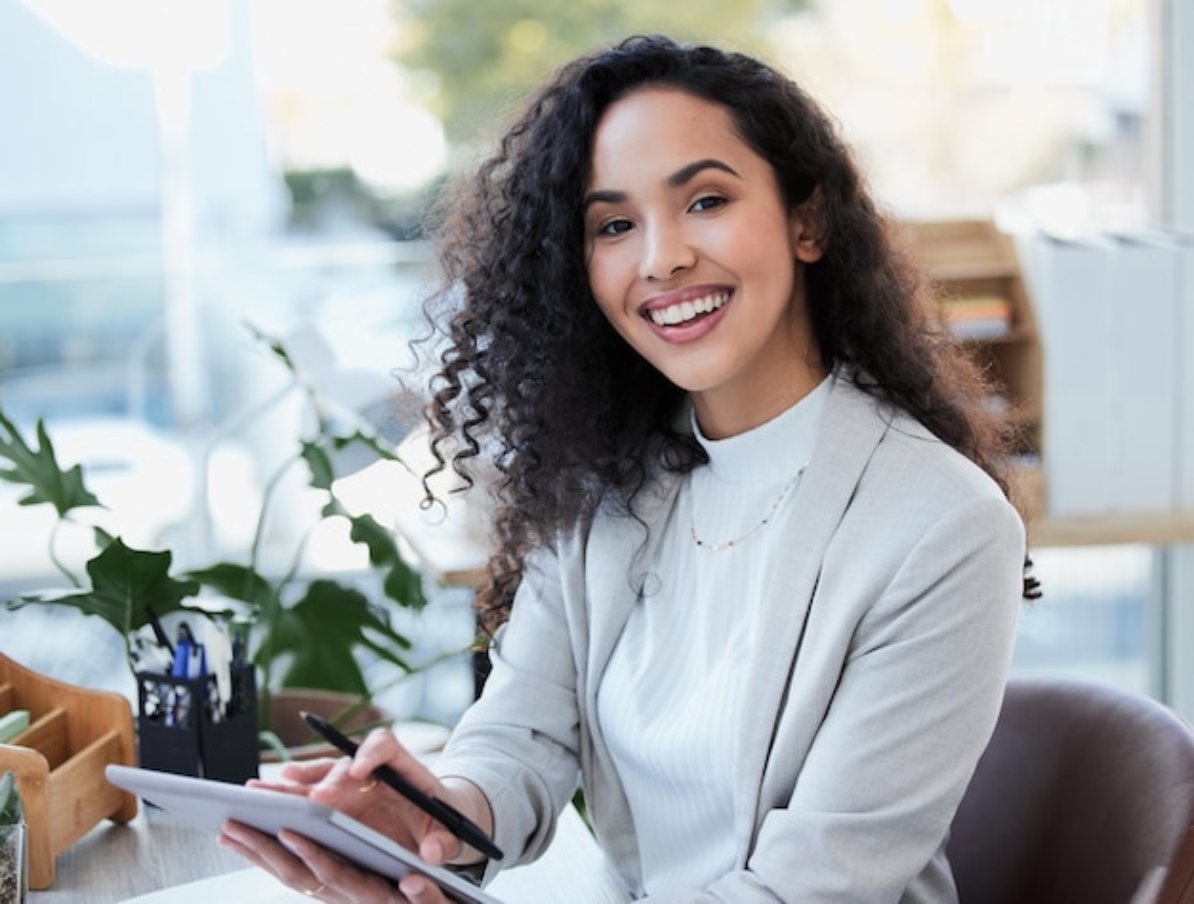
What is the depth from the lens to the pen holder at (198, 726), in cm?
155.6
